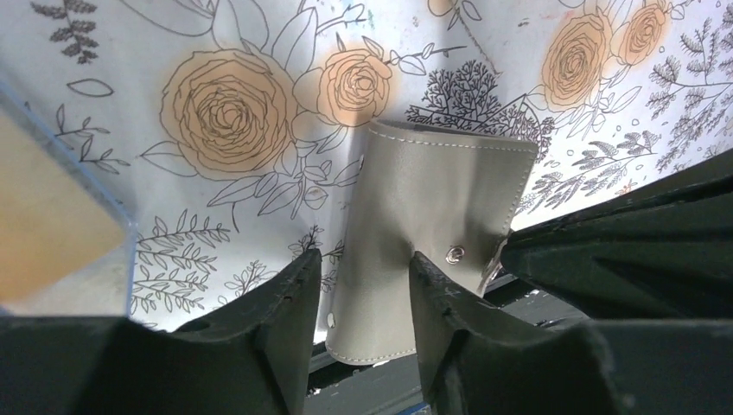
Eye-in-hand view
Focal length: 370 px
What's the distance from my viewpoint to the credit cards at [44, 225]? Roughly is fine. Close to 4 in.
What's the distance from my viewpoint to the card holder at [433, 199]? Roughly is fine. Close to 6 in.
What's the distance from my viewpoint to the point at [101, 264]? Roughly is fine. Close to 5 in.
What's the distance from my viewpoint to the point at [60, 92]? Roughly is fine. Close to 4 in.
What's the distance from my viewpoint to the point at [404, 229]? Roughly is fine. Close to 6 in.
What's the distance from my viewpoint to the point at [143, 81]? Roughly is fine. Close to 4 in.
